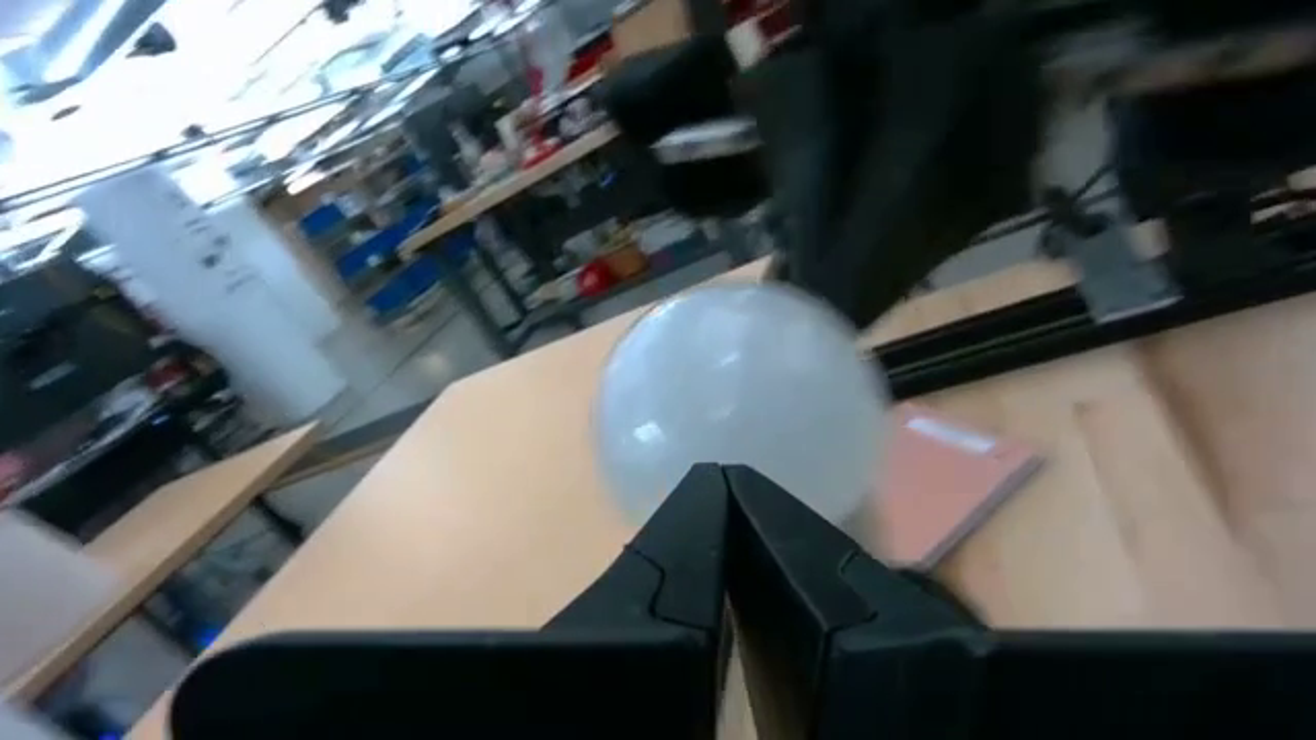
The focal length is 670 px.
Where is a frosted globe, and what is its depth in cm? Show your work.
Location: (743, 383)
Opposite edges: (597, 399), (887, 405)
Size in pixels = sqrt((887 - 597)**2 + (405 - 399)**2) = 290 px
True size ~ 5.9 cm
Depth = focal length * true size / size in pixels = 670 * 5.9 / 290 = 13.6 cm
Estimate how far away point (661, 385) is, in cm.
13.3
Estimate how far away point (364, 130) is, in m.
5.016
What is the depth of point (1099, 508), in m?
0.390
